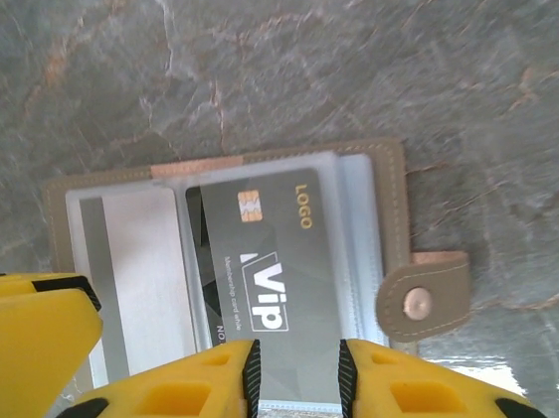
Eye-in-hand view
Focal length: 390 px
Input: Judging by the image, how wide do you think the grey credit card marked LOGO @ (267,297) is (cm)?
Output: 1.6 centimeters
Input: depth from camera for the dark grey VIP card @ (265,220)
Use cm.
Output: 14.2 centimeters
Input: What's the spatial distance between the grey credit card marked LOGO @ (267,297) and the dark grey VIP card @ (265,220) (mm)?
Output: 29 millimeters
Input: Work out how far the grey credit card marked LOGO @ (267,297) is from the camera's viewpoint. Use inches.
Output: 5.8 inches
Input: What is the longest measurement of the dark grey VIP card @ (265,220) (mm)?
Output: 87 millimeters
